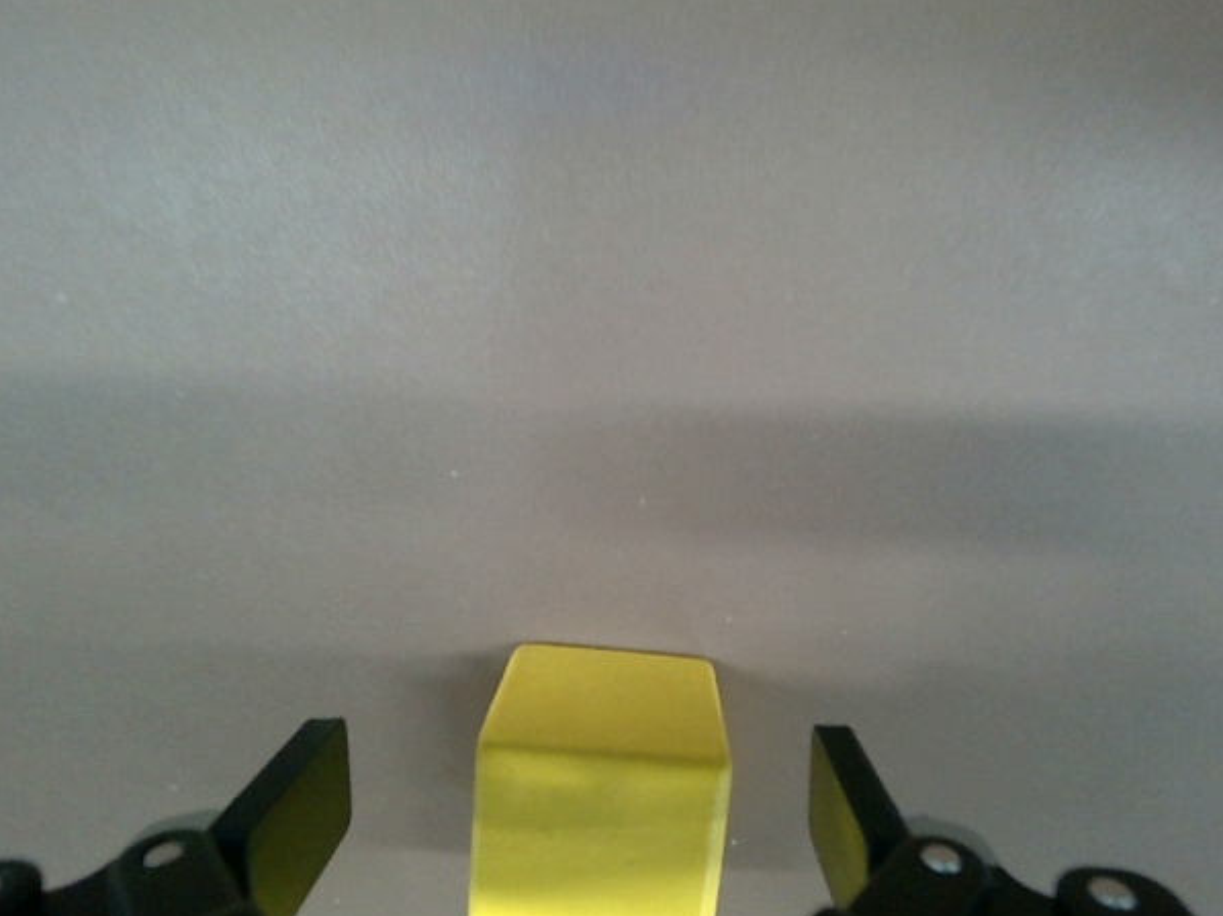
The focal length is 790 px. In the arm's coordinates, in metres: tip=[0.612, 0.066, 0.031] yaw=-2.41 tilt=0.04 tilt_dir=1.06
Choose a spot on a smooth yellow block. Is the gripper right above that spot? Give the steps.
Smooth yellow block: at (604, 749)
Going straight down, the gripper lands at: (586, 745)
Error right in the picture ≈ 0.004 m
Error up in the picture ≈ 0.004 m
Picture right, in the arm's axes = (cos(yaw), sin(yaw)) = (cos(-2.41), sin(-2.41)) = (-0.744, -0.668)
Picture up, in the arm's axes = (-sin(yaw), cos(yaw)) = (0.668, -0.744)
Move = error right × picture right + error up × picture up = 0.004 × (-0.744, -0.668) + 0.004 × (0.668, -0.744) = (0.000, -0.006) m
Target = tip + move = (0.612, 0.066) + (0.000, -0.006) = (0.612, 0.060) m
Distance to move = √(0.000² + (-0.006)²) = 0.006 m
Lined up (within 0.02 m)? 0.006 < 0.02, so yes
